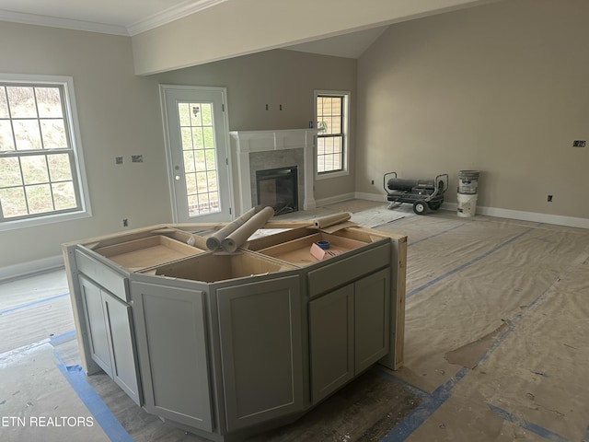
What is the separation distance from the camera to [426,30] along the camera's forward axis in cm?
721

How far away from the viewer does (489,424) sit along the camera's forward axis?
2.22m

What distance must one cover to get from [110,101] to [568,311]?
5568 mm

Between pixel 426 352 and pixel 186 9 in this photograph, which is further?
pixel 186 9

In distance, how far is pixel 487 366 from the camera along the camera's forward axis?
108 inches

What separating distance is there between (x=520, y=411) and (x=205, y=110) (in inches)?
213

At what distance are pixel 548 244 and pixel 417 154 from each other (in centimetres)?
313

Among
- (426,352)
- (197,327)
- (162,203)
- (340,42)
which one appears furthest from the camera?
(340,42)

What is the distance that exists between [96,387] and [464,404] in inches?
92.9

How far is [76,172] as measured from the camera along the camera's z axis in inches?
193

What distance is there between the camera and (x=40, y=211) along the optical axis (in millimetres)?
4738

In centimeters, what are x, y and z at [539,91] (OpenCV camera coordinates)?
(389, -205, 621)

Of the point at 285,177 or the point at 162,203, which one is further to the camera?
the point at 285,177

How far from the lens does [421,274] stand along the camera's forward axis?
4.39m

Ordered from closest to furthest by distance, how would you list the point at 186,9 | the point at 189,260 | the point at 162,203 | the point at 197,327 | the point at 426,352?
the point at 197,327 → the point at 189,260 → the point at 426,352 → the point at 186,9 → the point at 162,203

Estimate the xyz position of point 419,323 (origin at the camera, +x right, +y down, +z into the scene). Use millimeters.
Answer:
(1072, 882, 3369)

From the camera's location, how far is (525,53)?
20.5 ft

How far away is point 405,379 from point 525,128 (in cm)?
555

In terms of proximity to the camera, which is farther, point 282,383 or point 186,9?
point 186,9

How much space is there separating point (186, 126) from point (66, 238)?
7.39 ft

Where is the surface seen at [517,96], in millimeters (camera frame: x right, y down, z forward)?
(3669, -2050, 6441)

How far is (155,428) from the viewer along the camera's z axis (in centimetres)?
223

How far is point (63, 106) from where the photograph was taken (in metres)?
4.73
